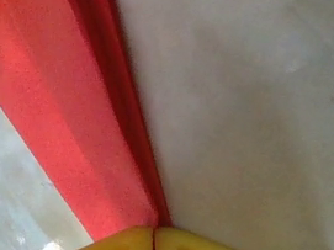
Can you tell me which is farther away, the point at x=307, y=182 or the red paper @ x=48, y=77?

I think the red paper @ x=48, y=77.

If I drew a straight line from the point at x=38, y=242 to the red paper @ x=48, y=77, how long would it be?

7.8 cm

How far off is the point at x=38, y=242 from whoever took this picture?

I'd say 15.5 cm.

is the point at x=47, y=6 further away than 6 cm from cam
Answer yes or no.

Yes

